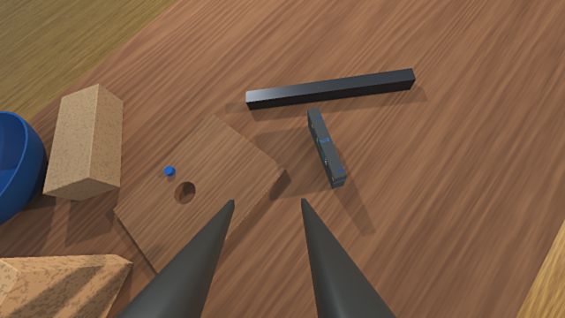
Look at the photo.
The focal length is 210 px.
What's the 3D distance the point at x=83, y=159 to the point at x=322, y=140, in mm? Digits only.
287
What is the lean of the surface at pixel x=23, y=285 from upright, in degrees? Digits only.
0
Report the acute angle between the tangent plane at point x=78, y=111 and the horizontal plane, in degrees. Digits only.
0
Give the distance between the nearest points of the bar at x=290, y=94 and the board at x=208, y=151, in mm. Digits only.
37
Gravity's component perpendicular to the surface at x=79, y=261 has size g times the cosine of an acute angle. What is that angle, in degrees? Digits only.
90
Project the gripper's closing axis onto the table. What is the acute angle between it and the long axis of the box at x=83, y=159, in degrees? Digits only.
74
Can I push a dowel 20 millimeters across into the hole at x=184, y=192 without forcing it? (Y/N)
Y.
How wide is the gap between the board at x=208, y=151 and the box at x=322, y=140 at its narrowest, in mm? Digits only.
43
